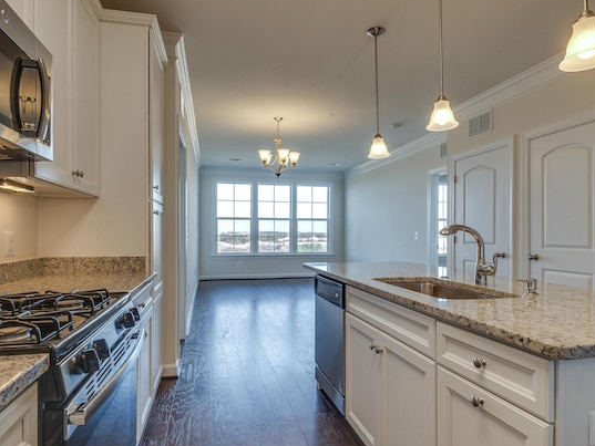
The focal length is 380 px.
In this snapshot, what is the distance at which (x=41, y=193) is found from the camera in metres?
2.02

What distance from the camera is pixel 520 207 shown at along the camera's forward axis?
3.63 m

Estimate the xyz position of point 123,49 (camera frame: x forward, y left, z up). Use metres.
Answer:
(2.24, 1.01, 1.01)

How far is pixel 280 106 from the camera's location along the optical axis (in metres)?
4.37

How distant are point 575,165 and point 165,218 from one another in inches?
130

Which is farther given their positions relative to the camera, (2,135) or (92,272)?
(92,272)

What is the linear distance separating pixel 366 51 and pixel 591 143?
6.27 feet

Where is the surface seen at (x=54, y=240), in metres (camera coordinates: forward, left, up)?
(2.17, 1.38, -0.10)

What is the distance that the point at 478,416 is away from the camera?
1113mm

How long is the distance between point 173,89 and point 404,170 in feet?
15.2

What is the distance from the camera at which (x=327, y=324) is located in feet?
8.07

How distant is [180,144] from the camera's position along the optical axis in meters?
3.52

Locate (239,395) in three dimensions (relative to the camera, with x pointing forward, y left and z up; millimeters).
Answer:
(2621, 402, -1210)

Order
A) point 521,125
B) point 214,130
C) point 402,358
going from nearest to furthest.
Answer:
point 402,358 < point 521,125 < point 214,130

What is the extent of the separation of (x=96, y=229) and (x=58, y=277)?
0.32 metres

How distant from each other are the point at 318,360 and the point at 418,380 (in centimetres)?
135

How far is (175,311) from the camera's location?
2881 mm

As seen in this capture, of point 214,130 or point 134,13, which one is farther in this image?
point 214,130

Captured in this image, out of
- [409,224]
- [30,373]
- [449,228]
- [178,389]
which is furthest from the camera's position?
[409,224]

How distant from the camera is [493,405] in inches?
40.9

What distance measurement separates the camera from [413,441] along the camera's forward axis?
56.2 inches

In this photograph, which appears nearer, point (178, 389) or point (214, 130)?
point (178, 389)

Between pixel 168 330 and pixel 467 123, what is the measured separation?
3815mm
